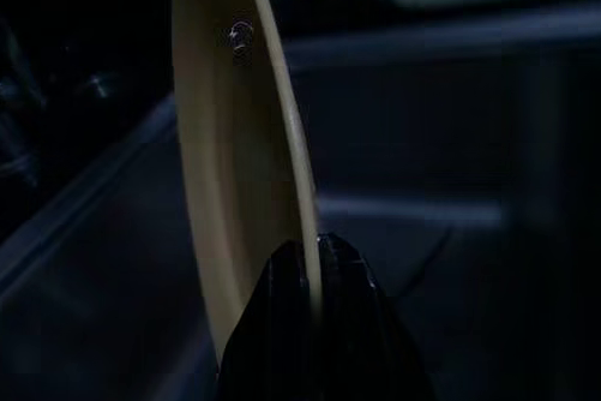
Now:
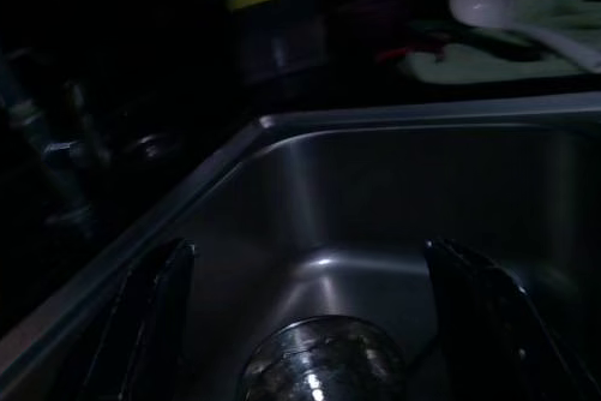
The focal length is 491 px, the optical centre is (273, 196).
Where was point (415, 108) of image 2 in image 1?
[391, 35]
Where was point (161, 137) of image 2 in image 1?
[110, 77]
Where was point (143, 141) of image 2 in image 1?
[93, 81]
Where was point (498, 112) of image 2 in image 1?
[481, 36]
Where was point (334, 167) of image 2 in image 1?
[304, 103]
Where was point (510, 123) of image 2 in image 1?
[493, 47]
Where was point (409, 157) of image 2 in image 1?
[385, 90]
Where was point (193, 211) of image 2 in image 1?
[150, 155]
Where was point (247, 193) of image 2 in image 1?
hidden
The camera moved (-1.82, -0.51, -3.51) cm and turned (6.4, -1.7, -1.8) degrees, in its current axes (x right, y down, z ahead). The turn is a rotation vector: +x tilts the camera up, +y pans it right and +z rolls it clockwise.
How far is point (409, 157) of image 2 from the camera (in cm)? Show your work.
Same point in image 1: (385, 90)
Lens distortion: small
Corrected for the turn = (385, 90) rotated by (-6.4, 1.7, 1.8) degrees = (401, 149)
Shift in x = 401 - 409 = -8 px, too small to triangulate
Estimated depth ≈ 51.7 cm
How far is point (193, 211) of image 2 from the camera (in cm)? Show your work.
Same point in image 1: (150, 155)
Lens distortion: small
Corrected for the turn = (150, 155) rotated by (-6.4, 1.7, 1.8) degrees = (166, 206)
Shift in x = 166 - 193 = -27 px
Pixels from centre = 166 - 273 = -107 px
Depth = (focal length * move right - pixels from centre * move ahead) / shift = (491 * (-1.82) - (-107) * (-3.51)) / (-27) = (-893.62 - 375.57) / (-27) = -1269.19 / (-27) = 47.0 cm
